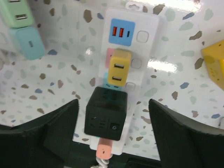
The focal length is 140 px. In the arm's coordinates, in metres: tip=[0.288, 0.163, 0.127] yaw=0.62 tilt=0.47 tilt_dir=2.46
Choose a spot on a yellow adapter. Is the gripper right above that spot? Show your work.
Yellow adapter: at (118, 68)
Spot straight below the gripper: (118, 86)
Offset right in the picture ~ 0.001 m
Offset up in the picture ~ 0.025 m
Picture right, in the arm's axes = (cos(yaw), sin(yaw)) = (cos(0.62), sin(0.62)) = (0.814, 0.581)
Picture up, in the arm's axes = (-sin(yaw), cos(yaw)) = (-0.581, 0.814)
Move = offset right * picture right + offset up * picture up = 0.001 * (0.814, 0.581) + 0.025 * (-0.581, 0.814) = (-0.014, 0.021) m
Target = tip + move = (0.288, 0.163) + (-0.014, 0.021) = (0.274, 0.184) m
Distance to move = sqrt((-0.014)**2 + 0.021**2) = 0.025 m
Lined up (within 0.02 m)? 0.025 >= 0.02, so no
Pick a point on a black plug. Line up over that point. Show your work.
Black plug: at (107, 109)
Spot straight below the gripper: (118, 86)
Offset right in the picture ~ -0.014 m
Offset up in the picture ~ -0.032 m
Picture right, in the arm's axes = (cos(yaw), sin(yaw)) = (cos(0.62), sin(0.62)) = (0.814, 0.581)
Picture up, in the arm's axes = (-sin(yaw), cos(yaw)) = (-0.581, 0.814)
Move = offset right * picture right + offset up * picture up = -0.014 * (0.814, 0.581) + (-0.032) * (-0.581, 0.814) = (0.007, -0.034) m
Target = tip + move = (0.288, 0.163) + (0.007, -0.034) = (0.295, 0.129) m
Distance to move = sqrt(0.007**2 + (-0.034)**2) = 0.035 m
Lined up already (within 0.02 m)? 0.035 >= 0.02, so no
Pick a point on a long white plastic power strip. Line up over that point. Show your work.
Long white plastic power strip: at (147, 21)
Spot straight below the gripper: (118, 86)
Offset right in the picture ~ 0.035 m
Offset up in the picture ~ 0.082 m
Picture right, in the arm's axes = (cos(yaw), sin(yaw)) = (cos(0.62), sin(0.62)) = (0.814, 0.581)
Picture up, in the arm's axes = (-sin(yaw), cos(yaw)) = (-0.581, 0.814)
Move = offset right * picture right + offset up * picture up = 0.035 * (0.814, 0.581) + 0.082 * (-0.581, 0.814) = (-0.019, 0.087) m
Target = tip + move = (0.288, 0.163) + (-0.019, 0.087) = (0.269, 0.250) m
Distance to move = sqrt((-0.019)**2 + 0.087**2) = 0.089 m
Lined up already (within 0.02 m)? 0.089 >= 0.02, so no
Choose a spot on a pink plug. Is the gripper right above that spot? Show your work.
Pink plug: at (104, 151)
Spot straight below the gripper: (118, 86)
Offset right in the picture ~ -0.027 m
Offset up in the picture ~ -0.146 m
Picture right, in the arm's axes = (cos(yaw), sin(yaw)) = (cos(0.62), sin(0.62)) = (0.814, 0.581)
Picture up, in the arm's axes = (-sin(yaw), cos(yaw)) = (-0.581, 0.814)
Move = offset right * picture right + offset up * picture up = -0.027 * (0.814, 0.581) + (-0.146) * (-0.581, 0.814) = (0.063, -0.135) m
Target = tip + move = (0.288, 0.163) + (0.063, -0.135) = (0.351, 0.028) m
Distance to move = sqrt(0.063**2 + (-0.135)**2) = 0.149 m
Lined up (within 0.02 m)? 0.149 >= 0.02, so no
